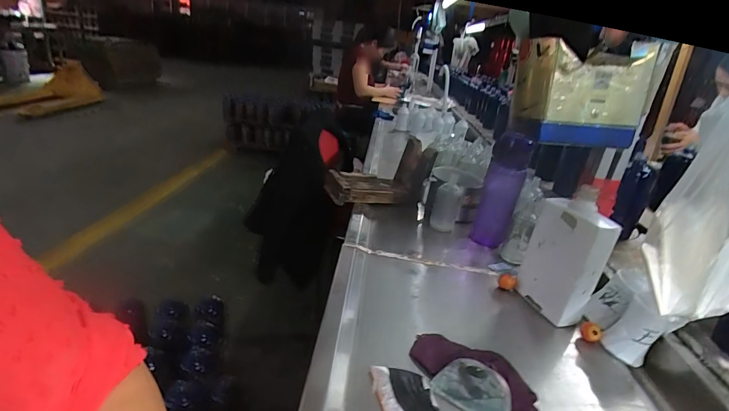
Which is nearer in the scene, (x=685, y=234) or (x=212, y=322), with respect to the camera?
(x=685, y=234)

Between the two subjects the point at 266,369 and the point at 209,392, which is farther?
the point at 266,369

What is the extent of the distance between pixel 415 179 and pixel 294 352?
2.217 feet

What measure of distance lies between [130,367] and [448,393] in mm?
318

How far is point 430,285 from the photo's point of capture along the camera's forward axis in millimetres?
678

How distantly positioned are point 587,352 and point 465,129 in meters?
1.267

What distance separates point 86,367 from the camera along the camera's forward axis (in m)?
0.261

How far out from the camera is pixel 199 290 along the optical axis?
6.010 feet

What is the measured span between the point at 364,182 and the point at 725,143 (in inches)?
27.13

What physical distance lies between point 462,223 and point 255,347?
76.5cm

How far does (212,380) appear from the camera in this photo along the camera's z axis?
0.913 m

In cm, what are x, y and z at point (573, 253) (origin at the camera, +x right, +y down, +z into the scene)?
(30.8, 7.0, 57.0)

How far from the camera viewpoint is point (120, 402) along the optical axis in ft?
0.915

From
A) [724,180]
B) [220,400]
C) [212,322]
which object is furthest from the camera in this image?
[212,322]

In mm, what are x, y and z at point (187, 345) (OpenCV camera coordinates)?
(-463, 367, 1011)

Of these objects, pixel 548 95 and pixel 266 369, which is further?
pixel 266 369

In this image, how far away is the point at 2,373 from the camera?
19.2 cm

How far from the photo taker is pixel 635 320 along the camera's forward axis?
55.3 centimetres

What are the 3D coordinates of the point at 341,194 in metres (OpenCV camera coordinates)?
(-0.051, -0.025, 0.866)

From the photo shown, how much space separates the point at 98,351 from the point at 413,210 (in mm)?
724

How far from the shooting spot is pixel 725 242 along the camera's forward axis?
0.360m

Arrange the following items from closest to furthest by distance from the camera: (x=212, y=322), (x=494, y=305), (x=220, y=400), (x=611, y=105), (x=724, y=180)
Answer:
(x=724, y=180), (x=611, y=105), (x=494, y=305), (x=220, y=400), (x=212, y=322)

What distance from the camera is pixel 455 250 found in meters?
0.794
